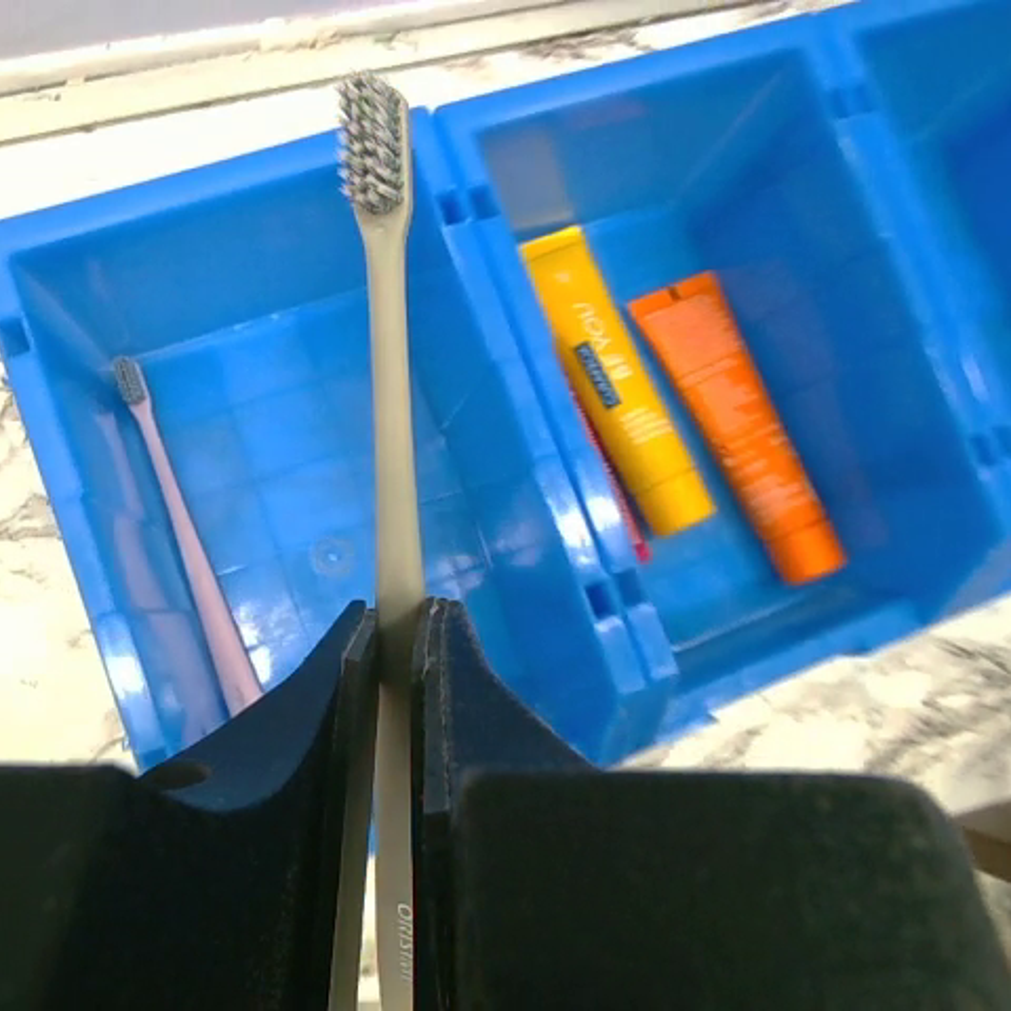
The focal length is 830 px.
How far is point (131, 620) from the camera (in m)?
0.241
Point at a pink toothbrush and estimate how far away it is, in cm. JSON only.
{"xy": [239, 685], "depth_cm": 33.7}
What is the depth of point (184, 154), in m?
0.376
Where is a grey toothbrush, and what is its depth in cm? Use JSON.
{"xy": [375, 116], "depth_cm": 12.6}
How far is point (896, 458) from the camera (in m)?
0.323
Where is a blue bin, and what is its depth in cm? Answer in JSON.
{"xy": [702, 156], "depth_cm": 35.7}
